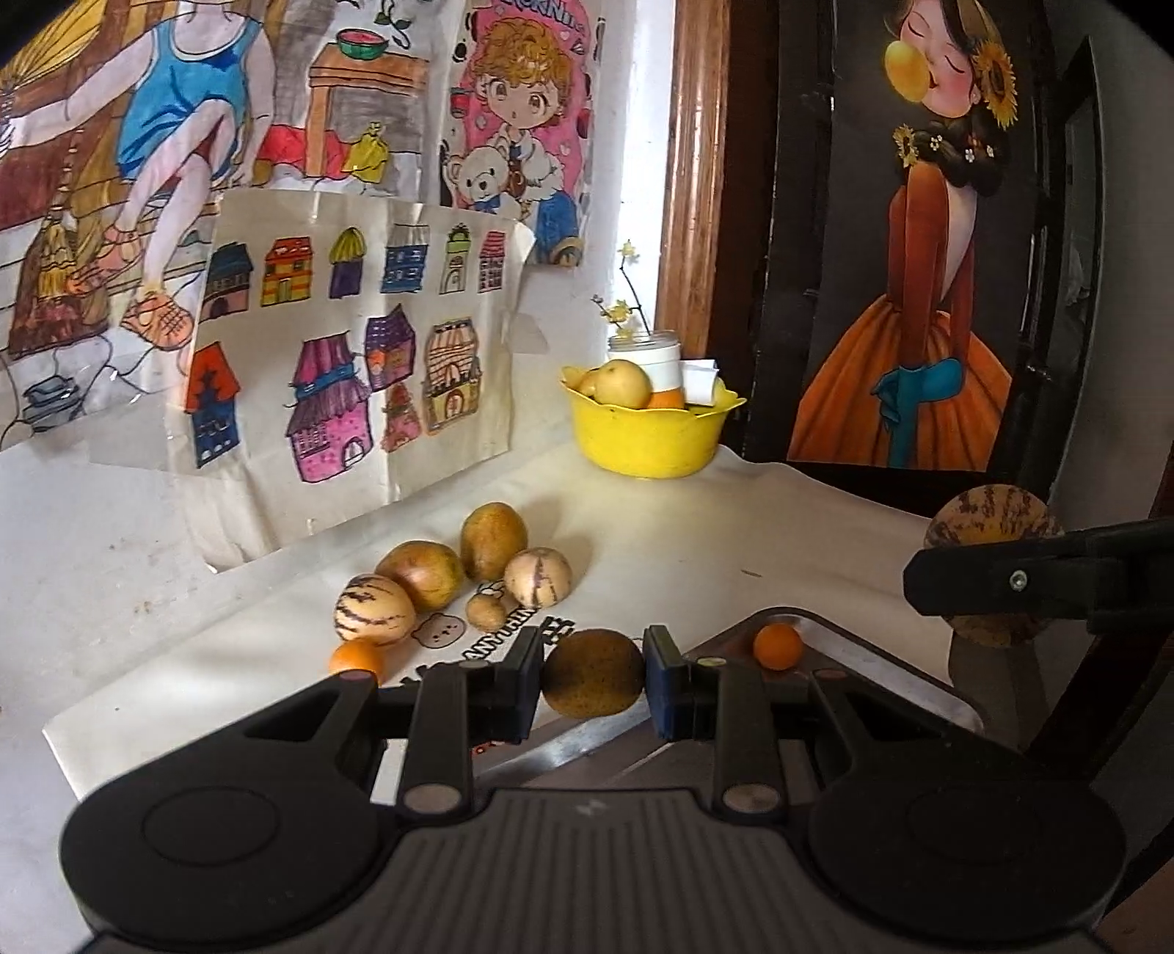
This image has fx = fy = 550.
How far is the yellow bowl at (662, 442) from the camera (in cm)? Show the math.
Real size ≈ 16.6 cm
Edge pixels: (573, 420), (720, 431)
Size in the image = √((720 - 573)² + (431 - 420)²) = 147 px
Depth = focal length × real size / size in the image = 550 × 16.6 / 147 = 62.1 cm
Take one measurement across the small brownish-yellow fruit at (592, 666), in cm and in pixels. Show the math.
Real size ≈ 2.4 cm
Edge pixels: (590, 629), (595, 716)
Size in the image = √((595 - 590)² + (716 - 629)²) = 87 px
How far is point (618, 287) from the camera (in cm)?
68.2
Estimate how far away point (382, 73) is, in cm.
30.2
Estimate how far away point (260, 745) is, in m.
0.064
